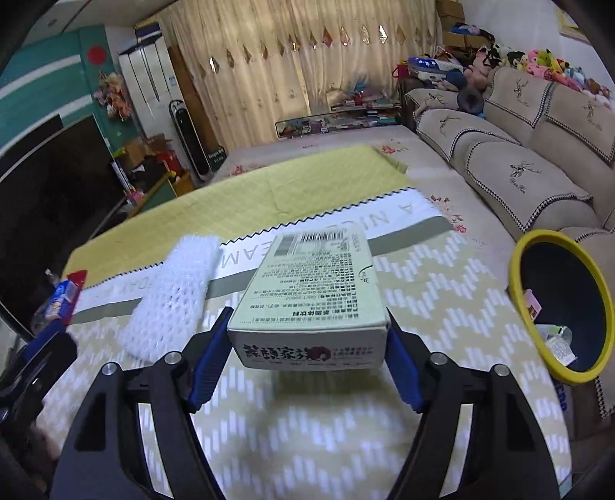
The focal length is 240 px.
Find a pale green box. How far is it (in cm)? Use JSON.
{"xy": [311, 296], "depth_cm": 11.1}
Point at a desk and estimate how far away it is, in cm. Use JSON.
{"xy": [346, 431], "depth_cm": 11.4}
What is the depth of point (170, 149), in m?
1.985
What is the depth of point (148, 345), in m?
0.173
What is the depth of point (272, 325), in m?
0.096
